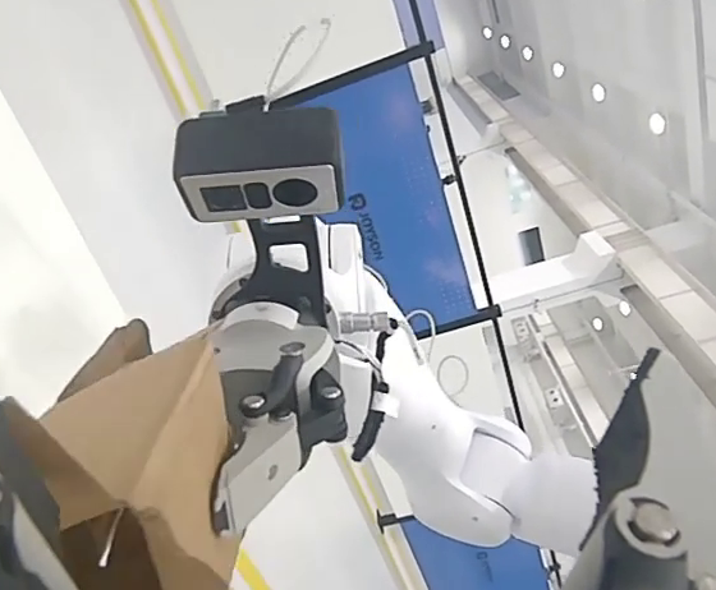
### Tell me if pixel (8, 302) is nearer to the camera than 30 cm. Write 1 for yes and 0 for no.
0

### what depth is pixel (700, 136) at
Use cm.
595.6 cm

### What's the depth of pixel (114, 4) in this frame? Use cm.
250.8 cm

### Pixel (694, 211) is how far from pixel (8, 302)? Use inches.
272.9 in

